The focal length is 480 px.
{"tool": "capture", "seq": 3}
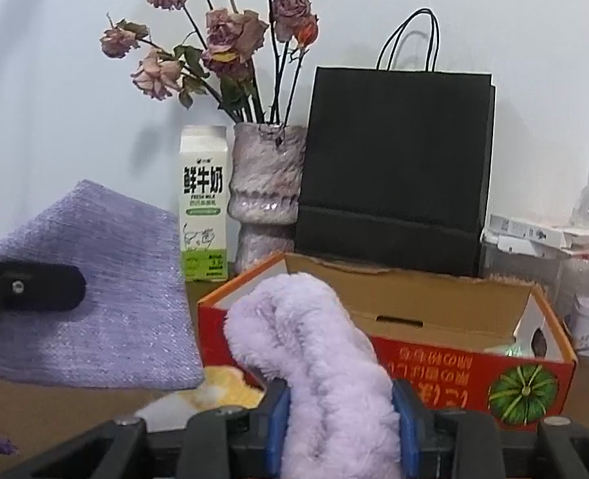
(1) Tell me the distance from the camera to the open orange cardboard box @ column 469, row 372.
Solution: About 0.347m.
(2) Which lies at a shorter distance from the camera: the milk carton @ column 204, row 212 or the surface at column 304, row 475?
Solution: The surface at column 304, row 475.
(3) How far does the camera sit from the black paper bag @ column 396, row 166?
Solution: About 0.607m.
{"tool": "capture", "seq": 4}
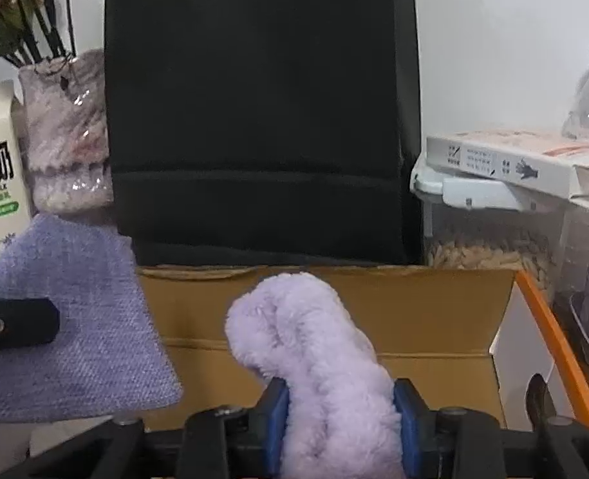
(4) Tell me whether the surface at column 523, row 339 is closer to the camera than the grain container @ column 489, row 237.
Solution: Yep.
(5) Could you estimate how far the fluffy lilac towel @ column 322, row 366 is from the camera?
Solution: About 0.123m.
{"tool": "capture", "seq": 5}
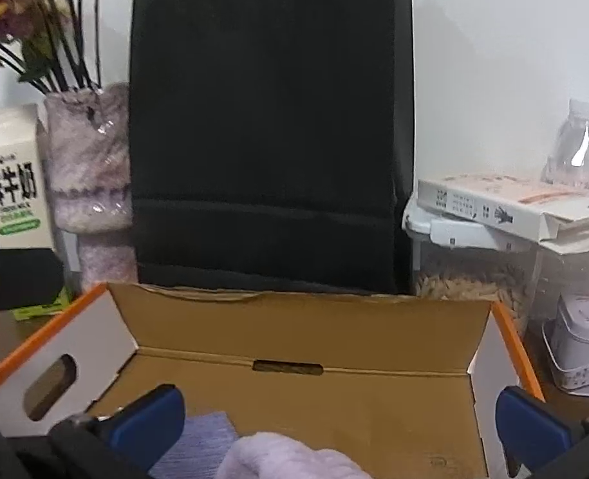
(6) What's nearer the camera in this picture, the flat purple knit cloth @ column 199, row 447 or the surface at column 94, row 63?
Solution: The flat purple knit cloth @ column 199, row 447.
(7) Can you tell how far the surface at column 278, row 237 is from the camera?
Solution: About 0.396m.
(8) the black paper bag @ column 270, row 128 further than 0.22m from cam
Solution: Yep.
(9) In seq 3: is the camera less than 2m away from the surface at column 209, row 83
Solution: Yep.
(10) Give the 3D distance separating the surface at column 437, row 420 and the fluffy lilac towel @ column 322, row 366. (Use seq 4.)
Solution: About 0.036m.
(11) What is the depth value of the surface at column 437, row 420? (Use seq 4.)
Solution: About 0.097m.
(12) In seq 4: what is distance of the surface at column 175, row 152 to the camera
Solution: About 0.370m.
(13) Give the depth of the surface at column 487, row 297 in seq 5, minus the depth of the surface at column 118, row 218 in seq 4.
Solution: -0.060m.
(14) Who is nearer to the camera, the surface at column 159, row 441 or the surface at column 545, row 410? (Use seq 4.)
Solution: The surface at column 159, row 441.
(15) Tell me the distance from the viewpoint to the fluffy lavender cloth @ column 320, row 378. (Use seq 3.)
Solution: About 0.121m.
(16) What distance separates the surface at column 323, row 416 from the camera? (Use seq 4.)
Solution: About 0.114m.
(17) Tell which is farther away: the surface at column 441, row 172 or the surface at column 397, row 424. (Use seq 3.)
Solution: The surface at column 441, row 172.
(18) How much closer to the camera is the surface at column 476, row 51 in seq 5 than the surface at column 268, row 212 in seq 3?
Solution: 0.293m.
